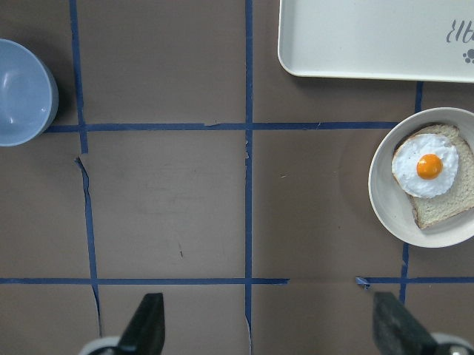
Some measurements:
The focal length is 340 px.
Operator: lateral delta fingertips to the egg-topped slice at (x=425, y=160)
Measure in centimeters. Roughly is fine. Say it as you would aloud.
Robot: Right twenty-four centimetres
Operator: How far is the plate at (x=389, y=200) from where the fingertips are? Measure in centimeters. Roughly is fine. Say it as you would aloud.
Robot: Forty centimetres
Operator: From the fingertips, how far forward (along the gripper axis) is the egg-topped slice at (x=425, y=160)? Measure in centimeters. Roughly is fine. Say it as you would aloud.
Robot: Thirty-one centimetres
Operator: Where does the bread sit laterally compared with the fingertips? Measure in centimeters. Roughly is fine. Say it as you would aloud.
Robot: Right twenty-six centimetres
